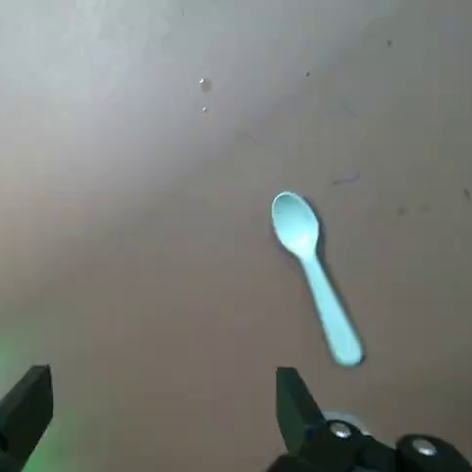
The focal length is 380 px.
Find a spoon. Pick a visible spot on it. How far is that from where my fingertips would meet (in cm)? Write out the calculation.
Where the fingertips would meet: pixel (167, 371), depth: about 15.6 cm
Spoon: pixel (295, 221), depth: about 31.1 cm
Ahead = object depth - fingertip depth = 31.1 - 15.6 = 15.5 cm
Right of the fingertips: about 9.6 cm
Down from the fingertips: about -6.8 cm
Straight-line distance = sqrt(ahead^2 + right^2 + down^2) = sqrt(15.5^2 + 9.6^2 + (-6.8)^2) = 19.5 cm
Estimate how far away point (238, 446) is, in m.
0.385
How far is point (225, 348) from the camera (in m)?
0.363
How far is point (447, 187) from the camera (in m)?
0.271
